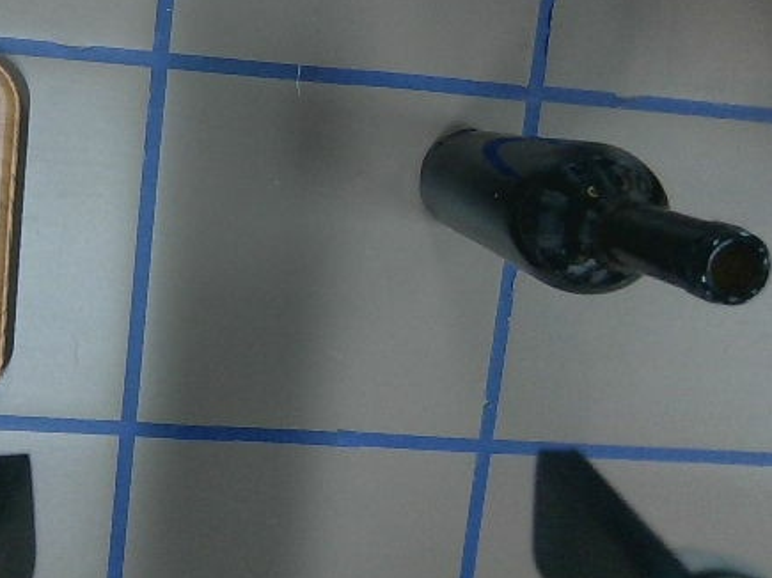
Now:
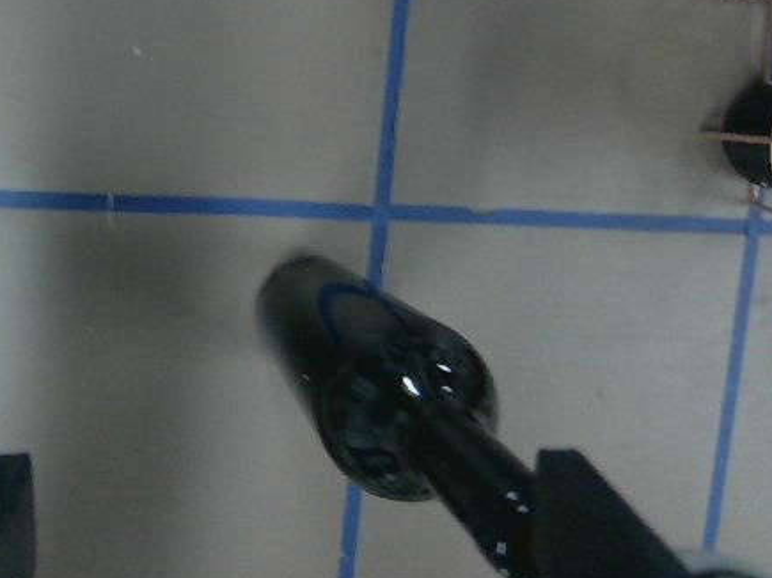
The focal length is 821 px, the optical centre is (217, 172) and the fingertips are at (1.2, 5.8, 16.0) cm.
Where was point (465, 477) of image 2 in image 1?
[661, 241]
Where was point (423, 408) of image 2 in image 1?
[609, 205]
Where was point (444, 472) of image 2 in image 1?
[639, 244]
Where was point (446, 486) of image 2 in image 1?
[643, 252]
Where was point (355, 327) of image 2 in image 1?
[531, 158]
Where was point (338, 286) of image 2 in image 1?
[503, 139]
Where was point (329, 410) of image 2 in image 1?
[521, 220]
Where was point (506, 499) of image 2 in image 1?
[703, 241]
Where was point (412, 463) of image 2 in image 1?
[605, 246]
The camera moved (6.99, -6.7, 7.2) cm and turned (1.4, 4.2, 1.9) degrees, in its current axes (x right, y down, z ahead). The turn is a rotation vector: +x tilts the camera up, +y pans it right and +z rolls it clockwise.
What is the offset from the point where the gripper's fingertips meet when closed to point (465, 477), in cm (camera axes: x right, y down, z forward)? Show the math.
In image 1: (661, 241)
Lens distortion: small
Without the rotation = (661, 241) rotated by (-1.4, -4.2, -1.9) degrees = (589, 245)
Parallax in y = 245 - 477 = -232 px
Pixels from centre = 245 - 172 = 73 px
Depth = (focal length * move down - pixels from centre * move ahead) / parallax = (821 * (-6.7) - 73 * 7.2) / (-232) = (-5500.7 - 525.6) / (-232) = -6026.3 / (-232) = 26.0 cm
Right of the camera = (x - centre x) * depth / focal length = (465 - 217) * 26.0 / 821 = 7.9 cm
Down from the camera = (y - centre y) * depth / focal length = (477 - 172) * 26.0 / 821 = 9.7 cm
Offset = (right, down, depth) - fingertips = (7.9, 9.7, 26.0) - (1.2, 5.8, 16.0) = (6.7, 3.9, 10.0) cm
Between the fingers? no
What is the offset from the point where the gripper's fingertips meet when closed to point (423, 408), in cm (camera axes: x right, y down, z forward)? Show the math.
In image 1: (609, 205)
Lens distortion: small
Without the rotation = (609, 205) rotated by (-1.4, -4.2, -1.9) degrees = (539, 212)
Parallax in y = 212 - 408 = -196 px
Pixels from centre = 212 - 172 = 40 px
Depth = (focal length * move down - pixels from centre * move ahead) / parallax = (821 * (-6.7) - 40 * 7.2) / (-196) = (-5500.7 - 288) / (-196) = -5788.7 / (-196) = 29.5 cm
Right of the camera = (x - centre x) * depth / focal length = (423 - 217) * 29.5 / 821 = 7.4 cm
Down from the camera = (y - centre y) * depth / focal length = (408 - 172) * 29.5 / 821 = 8.5 cm
Offset = (right, down, depth) - fingertips = (7.4, 8.5, 29.5) - (1.2, 5.8, 16.0) = (6.2, 2.7, 13.5) cm
Between the fingers? no
